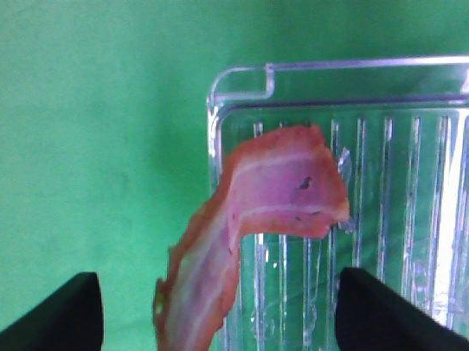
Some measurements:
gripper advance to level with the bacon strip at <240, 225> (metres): 0.07
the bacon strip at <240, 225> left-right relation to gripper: right
